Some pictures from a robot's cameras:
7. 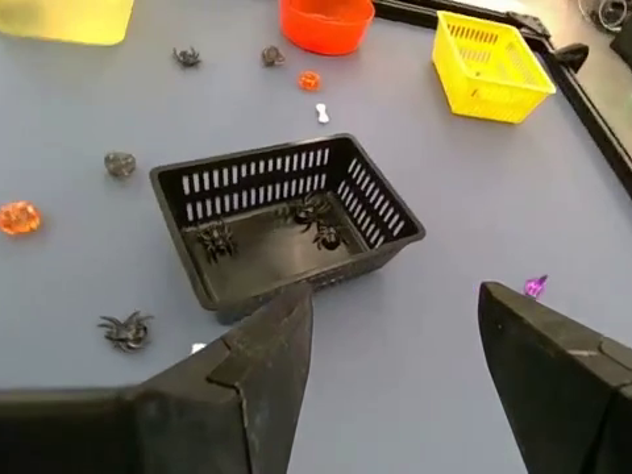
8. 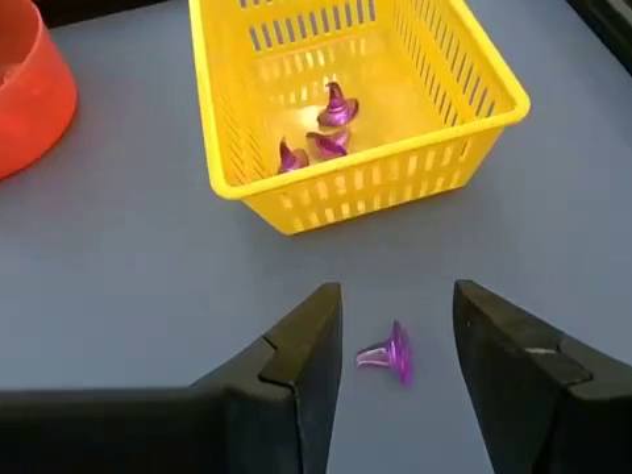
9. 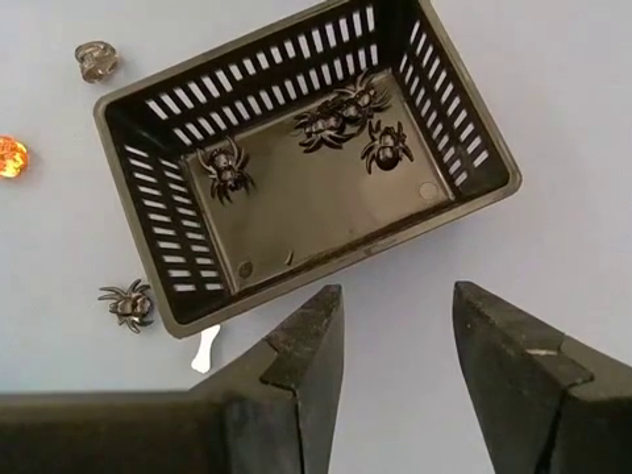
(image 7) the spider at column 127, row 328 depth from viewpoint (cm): 27.1
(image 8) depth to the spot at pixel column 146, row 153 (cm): 24.3
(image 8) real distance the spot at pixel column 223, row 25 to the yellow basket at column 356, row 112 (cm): 8.0
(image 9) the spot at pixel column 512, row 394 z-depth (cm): 7.0
